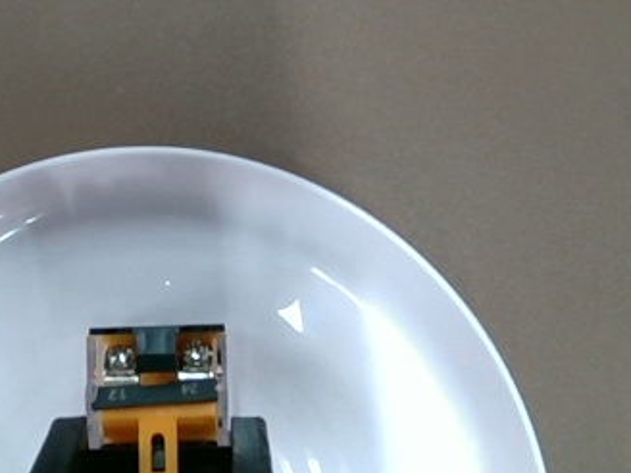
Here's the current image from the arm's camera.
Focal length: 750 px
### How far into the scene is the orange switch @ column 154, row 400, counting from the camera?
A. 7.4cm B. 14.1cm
B.

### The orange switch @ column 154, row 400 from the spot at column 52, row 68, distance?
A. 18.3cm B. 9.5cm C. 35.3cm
B.

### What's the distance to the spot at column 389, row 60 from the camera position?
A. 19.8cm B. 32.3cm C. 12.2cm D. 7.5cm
A.

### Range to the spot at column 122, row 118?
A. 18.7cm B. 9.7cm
A.

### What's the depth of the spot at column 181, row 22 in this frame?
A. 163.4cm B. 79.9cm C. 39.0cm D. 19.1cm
D.

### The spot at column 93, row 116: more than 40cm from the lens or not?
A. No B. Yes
A.

